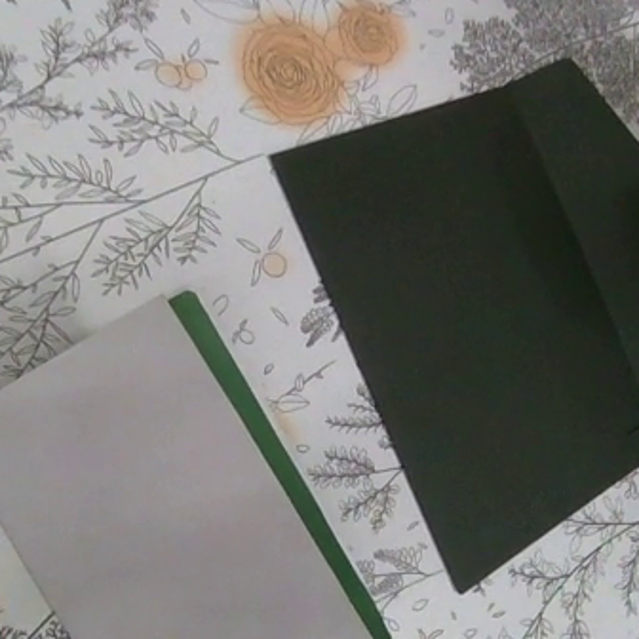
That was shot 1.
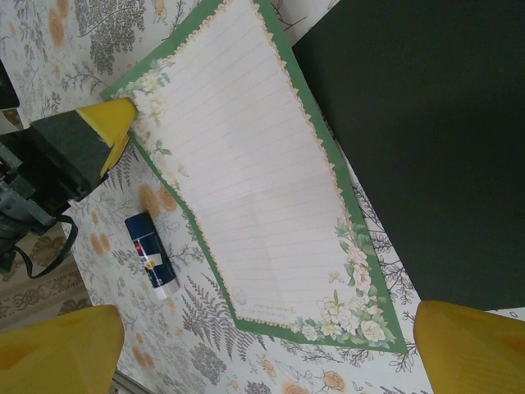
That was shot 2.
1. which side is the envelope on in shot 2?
right
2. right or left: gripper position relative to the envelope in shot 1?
left
